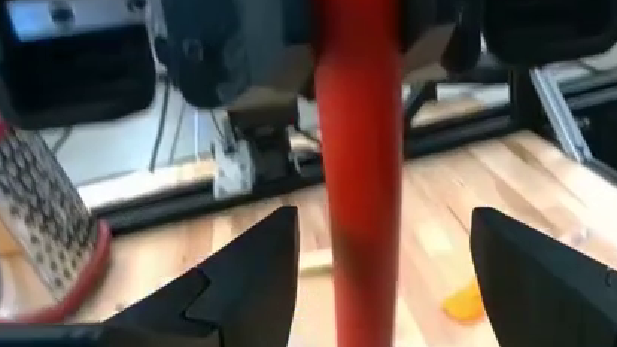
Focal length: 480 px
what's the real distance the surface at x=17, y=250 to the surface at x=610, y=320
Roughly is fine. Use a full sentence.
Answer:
Measured in 3D, the distance from the surface at x=17, y=250 to the surface at x=610, y=320 is 20in.
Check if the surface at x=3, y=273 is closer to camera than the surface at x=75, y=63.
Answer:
no
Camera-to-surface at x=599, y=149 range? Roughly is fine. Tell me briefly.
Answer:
The surface at x=599, y=149 is at a depth of 27in.
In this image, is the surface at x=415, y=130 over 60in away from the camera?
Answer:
no
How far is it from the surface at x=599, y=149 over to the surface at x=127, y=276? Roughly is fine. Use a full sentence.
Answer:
The real-world distance between the surface at x=599, y=149 and the surface at x=127, y=276 is approximately 26in.
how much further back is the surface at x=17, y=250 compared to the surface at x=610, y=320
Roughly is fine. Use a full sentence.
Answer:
The distance from the camera to the surface at x=17, y=250 minus the distance to the surface at x=610, y=320 comes out to 16in.
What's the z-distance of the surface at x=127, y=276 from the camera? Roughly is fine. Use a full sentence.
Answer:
The distance from the camera to the surface at x=127, y=276 is 22in.
